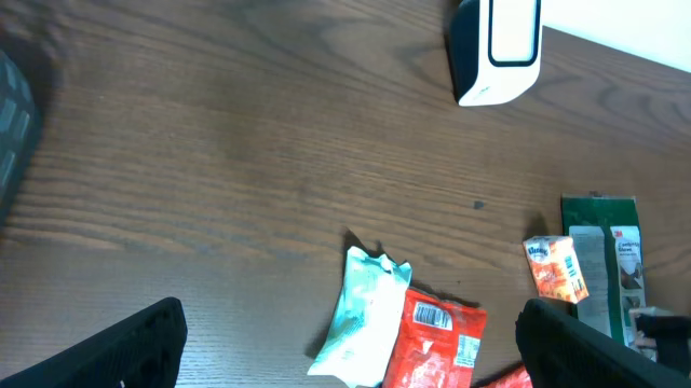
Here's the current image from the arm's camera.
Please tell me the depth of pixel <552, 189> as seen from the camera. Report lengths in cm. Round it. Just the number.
47
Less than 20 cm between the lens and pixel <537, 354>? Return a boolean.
True
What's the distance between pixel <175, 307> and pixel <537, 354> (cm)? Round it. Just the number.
9
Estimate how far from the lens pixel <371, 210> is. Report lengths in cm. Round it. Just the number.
39
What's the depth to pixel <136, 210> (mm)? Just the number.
317
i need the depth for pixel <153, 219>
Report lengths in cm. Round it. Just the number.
32
